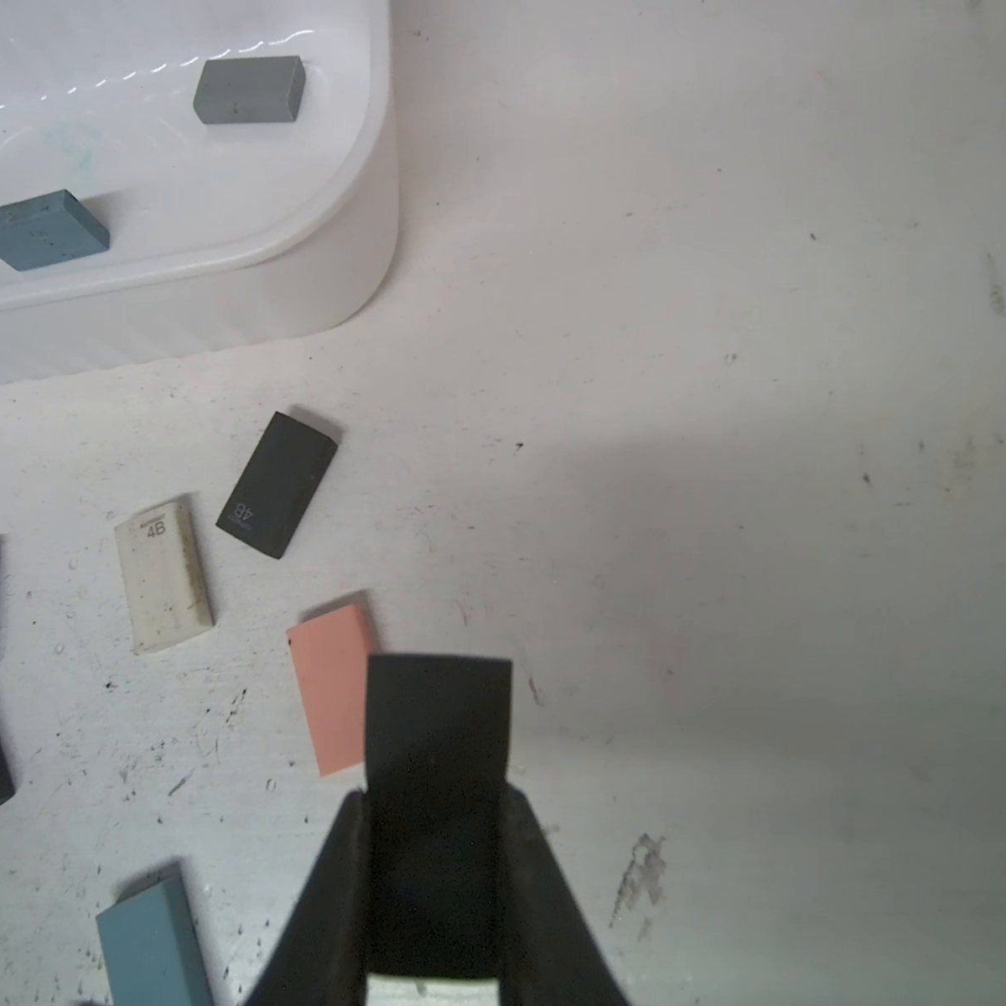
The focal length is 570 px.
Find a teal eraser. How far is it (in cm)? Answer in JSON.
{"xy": [149, 934], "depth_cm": 17.3}
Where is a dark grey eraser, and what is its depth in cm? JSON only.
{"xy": [250, 89], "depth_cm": 24.4}
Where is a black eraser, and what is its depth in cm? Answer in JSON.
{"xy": [294, 452], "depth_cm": 20.2}
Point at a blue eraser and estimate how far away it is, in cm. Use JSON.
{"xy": [37, 232], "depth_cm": 23.1}
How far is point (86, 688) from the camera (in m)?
0.205
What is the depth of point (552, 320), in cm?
20.7
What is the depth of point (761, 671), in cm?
17.0
